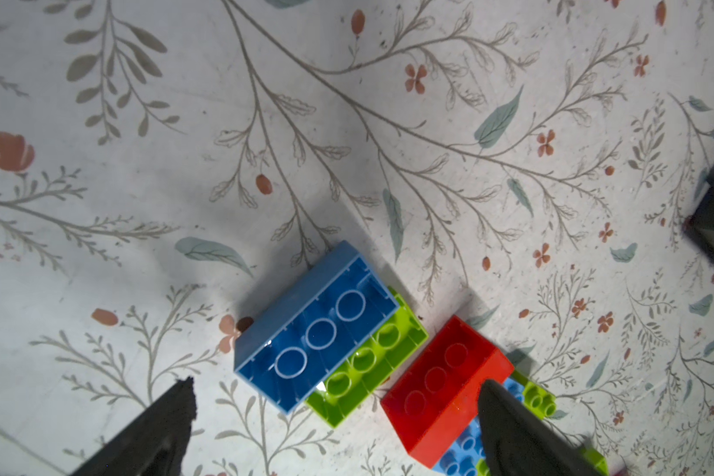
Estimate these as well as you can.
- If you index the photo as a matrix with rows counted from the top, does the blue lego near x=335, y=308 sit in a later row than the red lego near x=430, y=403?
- no
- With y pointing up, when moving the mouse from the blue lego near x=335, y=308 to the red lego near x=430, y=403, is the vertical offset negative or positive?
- negative
